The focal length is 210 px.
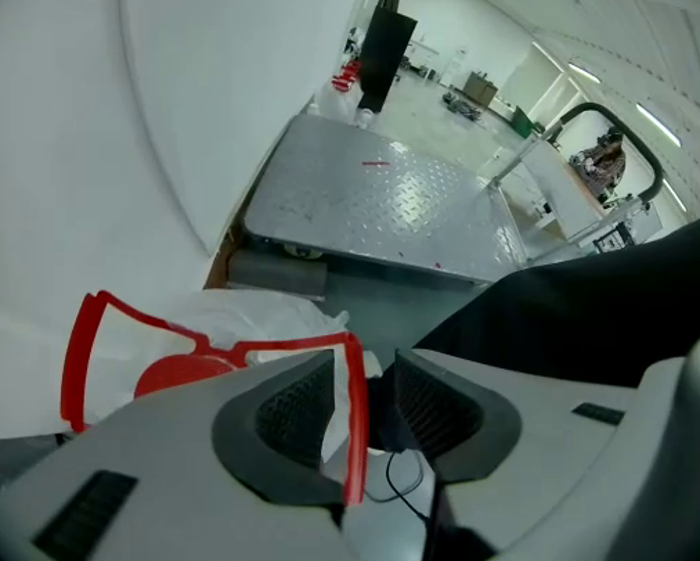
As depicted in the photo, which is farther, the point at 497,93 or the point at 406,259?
the point at 497,93

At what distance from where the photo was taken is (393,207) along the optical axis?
2.050 feet

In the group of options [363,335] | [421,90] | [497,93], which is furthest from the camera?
[497,93]

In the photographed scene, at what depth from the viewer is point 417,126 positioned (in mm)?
1982

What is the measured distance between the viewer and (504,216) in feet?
2.643

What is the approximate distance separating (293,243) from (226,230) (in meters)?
0.184

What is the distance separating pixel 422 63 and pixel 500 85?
234.2cm

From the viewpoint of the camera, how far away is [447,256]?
0.610 meters

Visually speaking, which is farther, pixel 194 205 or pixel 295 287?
pixel 295 287

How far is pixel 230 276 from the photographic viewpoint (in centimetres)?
56.2

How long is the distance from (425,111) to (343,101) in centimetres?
227.7

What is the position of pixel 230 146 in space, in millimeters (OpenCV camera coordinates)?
(-276, -292, 377)

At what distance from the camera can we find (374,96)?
165.9cm

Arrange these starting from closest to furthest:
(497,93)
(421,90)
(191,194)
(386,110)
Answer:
(191,194) < (386,110) < (421,90) < (497,93)

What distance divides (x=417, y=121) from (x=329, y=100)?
1746mm

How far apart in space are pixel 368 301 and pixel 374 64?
221.9 centimetres

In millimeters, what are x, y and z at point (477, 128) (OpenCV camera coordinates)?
(2357, -2750, 2810)

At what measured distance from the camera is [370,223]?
57.6cm

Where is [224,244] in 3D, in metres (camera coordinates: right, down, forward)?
(-0.331, -0.087, 0.503)

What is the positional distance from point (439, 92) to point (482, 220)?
4.876m

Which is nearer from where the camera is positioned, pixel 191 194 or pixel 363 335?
pixel 191 194

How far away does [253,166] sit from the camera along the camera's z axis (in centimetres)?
54.7

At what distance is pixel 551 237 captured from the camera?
137.4cm
